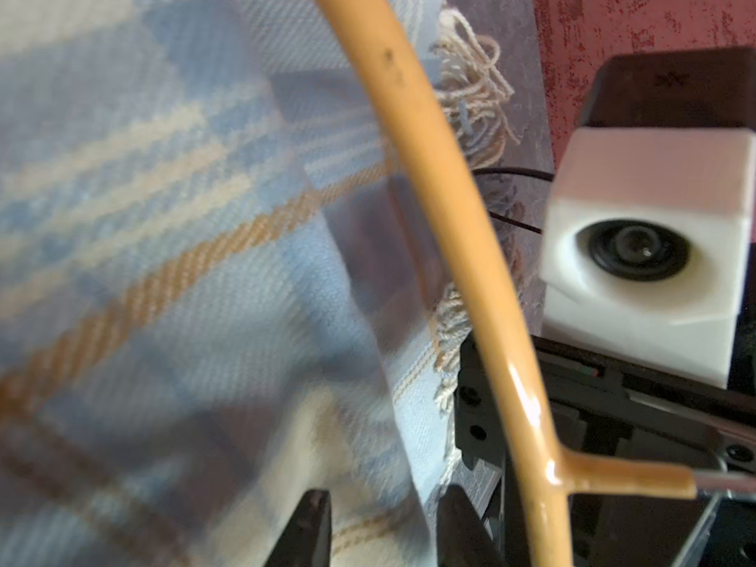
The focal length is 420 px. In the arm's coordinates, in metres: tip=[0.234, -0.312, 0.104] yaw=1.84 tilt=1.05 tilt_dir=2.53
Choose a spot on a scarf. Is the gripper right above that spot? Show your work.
Scarf: at (52, 223)
Spot straight below the gripper: (284, 472)
Gap right in the image ≈ -0.061 m
Gap up in the image ≈ 0.054 m
Image right, in the arm's axes = (cos(yaw), sin(yaw)) = (cos(1.84), sin(1.84)) = (-0.266, 0.964)
Image up, in the arm's axes = (-sin(yaw), cos(yaw)) = (-0.964, -0.266)
Move = gap right × image right + gap up × image up = -0.061 × (-0.266, 0.964) + 0.054 × (-0.964, -0.266) = (-0.036, -0.073) m
Target = tip + move = (0.234, -0.312) + (-0.036, -0.073) = (0.198, -0.385) m
Length of the move = √((-0.036)² + (-0.073)²) = 0.081 m
Lined up (within 0.02 m)? 0.081 ≥ 0.02, so no
